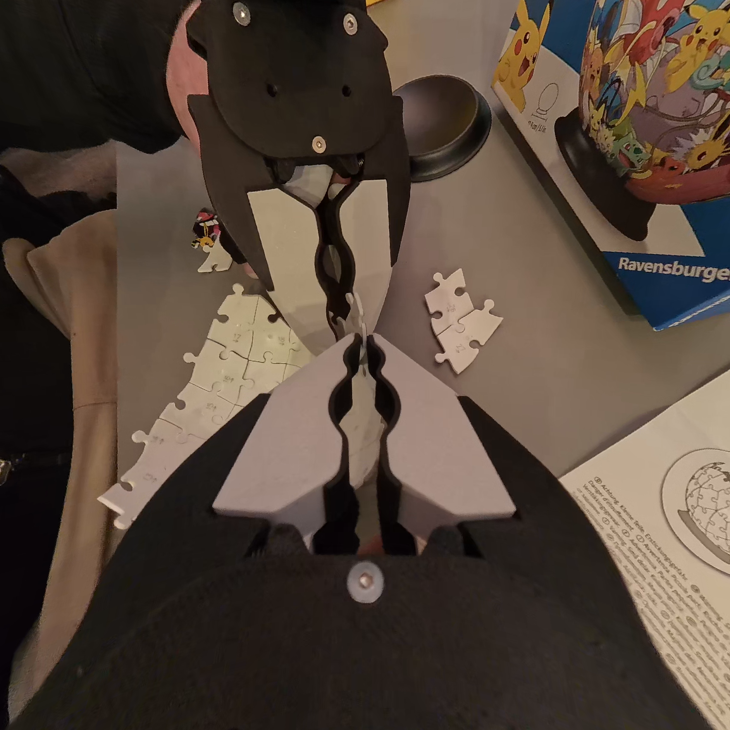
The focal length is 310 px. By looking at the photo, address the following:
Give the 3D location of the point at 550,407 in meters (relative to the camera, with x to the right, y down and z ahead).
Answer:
(0.095, 0.022, 0.161)

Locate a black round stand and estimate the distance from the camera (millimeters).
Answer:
(439, 128), 213 millimeters

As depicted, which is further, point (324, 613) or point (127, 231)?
point (127, 231)

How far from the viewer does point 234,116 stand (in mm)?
114

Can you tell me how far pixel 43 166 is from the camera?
1600 mm

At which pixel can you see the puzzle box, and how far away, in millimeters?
[636, 136], 135 millimeters

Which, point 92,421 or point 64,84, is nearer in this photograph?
point 64,84

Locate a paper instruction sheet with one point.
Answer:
(656,519)

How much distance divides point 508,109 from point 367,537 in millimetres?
271

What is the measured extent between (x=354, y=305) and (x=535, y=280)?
108mm

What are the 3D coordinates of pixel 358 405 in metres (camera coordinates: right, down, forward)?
(-0.003, 0.023, 0.183)

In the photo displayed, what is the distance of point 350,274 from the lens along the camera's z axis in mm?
158

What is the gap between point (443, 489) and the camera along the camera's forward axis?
68mm

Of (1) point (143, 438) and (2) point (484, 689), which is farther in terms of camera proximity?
(1) point (143, 438)

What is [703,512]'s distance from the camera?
0.436ft

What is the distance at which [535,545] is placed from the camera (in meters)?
0.058

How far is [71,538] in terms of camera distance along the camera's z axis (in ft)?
0.687

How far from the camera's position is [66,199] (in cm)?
134.7

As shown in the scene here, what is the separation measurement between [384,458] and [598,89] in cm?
19.4
